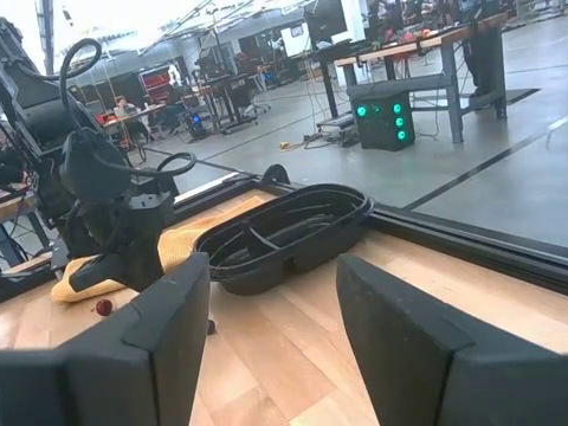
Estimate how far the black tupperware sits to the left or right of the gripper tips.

1.9 inches right

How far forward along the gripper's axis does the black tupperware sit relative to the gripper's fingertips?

11.4 inches

